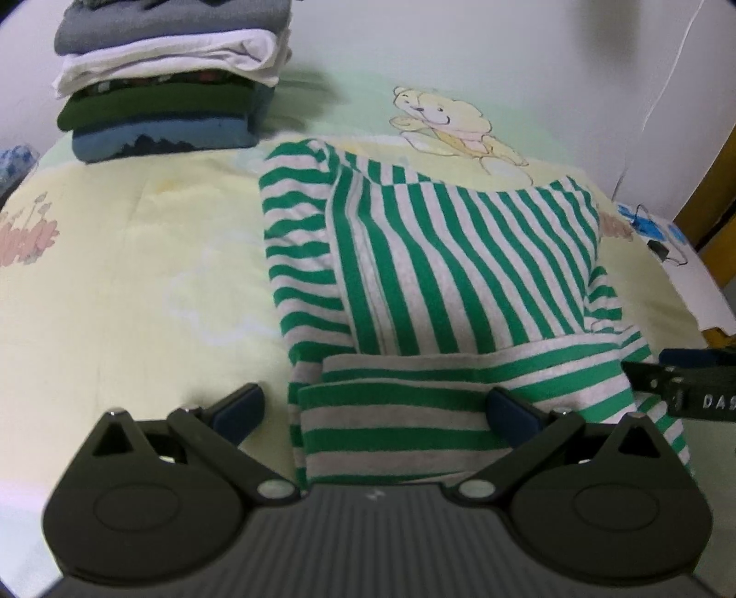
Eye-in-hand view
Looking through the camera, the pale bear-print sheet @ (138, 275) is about 17.2cm away.
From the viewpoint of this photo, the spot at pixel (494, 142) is 40.1cm away.
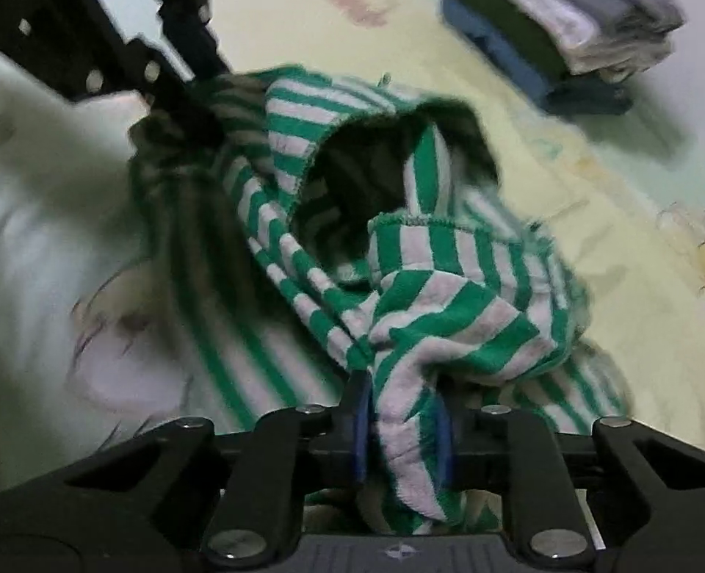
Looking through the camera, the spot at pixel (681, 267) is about 42.7cm away.
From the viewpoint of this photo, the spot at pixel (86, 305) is 24.7cm away.
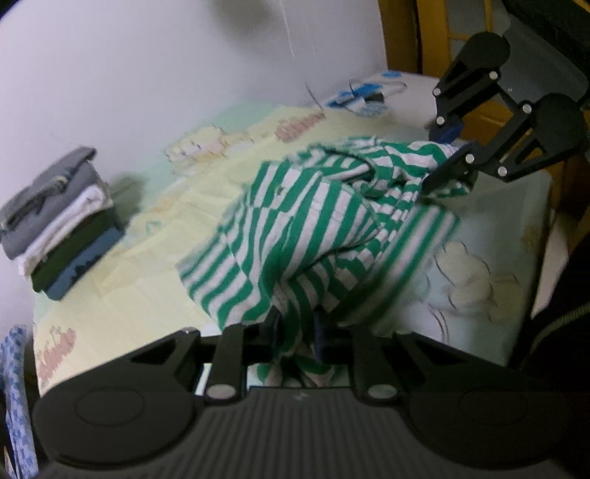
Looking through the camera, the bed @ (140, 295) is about 31.1cm away.
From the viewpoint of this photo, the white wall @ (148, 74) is 49.6cm away.
